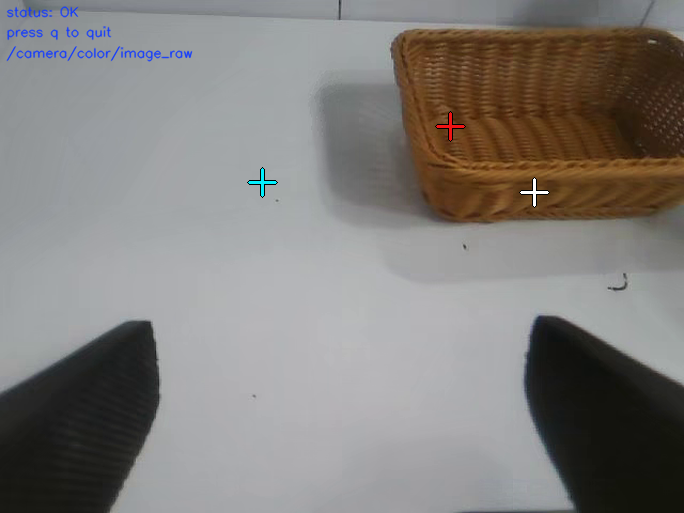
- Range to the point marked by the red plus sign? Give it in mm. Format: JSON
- {"value_mm": 549}
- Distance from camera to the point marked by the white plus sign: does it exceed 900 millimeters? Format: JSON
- {"value": false}
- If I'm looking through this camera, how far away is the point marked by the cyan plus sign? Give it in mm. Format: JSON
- {"value_mm": 501}
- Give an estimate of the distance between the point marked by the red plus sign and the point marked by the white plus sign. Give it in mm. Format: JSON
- {"value_mm": 144}
